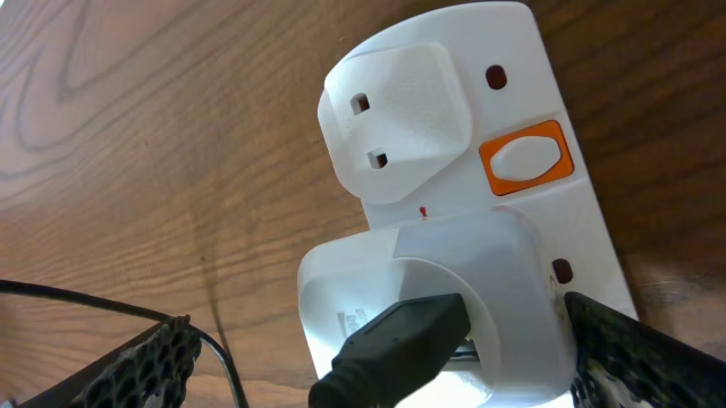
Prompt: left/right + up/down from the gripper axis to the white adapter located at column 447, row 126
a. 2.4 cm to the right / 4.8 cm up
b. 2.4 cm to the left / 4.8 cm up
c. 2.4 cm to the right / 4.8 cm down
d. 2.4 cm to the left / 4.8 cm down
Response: a. 2.4 cm to the right / 4.8 cm up

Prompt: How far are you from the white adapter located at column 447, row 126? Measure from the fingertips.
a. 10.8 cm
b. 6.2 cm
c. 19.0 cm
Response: b. 6.2 cm

